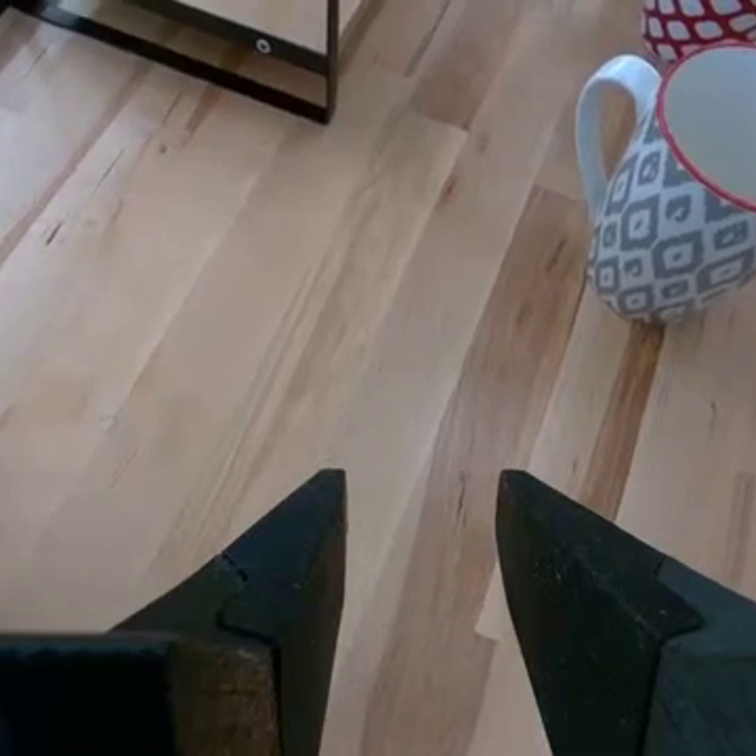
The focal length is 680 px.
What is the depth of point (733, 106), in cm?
28.3
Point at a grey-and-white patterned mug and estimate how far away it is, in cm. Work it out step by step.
Position in the image: (746, 164)
Edge pixels: (717, 47), (738, 285)
Apparent size = sqrt((738 - 717)^2 + (285 - 47)^2) = 239 px
Actual size: about 9.6 cm
Depth = focal length * actual size / apparent size = 680 * 9.6 / 239 = 27.3 cm
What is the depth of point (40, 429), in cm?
29.6
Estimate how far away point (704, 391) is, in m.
0.33
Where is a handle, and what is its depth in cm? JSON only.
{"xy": [624, 72], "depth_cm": 27.6}
